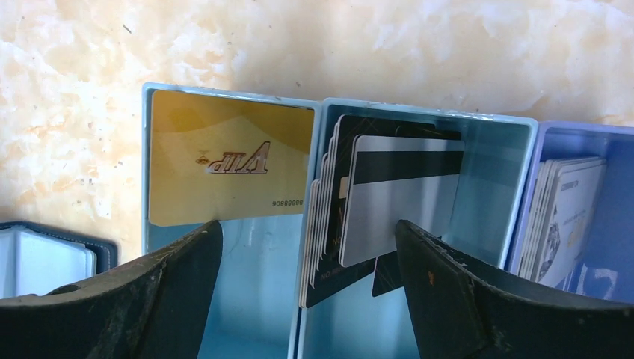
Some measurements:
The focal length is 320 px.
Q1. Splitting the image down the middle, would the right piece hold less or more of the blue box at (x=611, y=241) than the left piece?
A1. more

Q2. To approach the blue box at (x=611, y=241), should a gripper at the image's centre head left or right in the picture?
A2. right

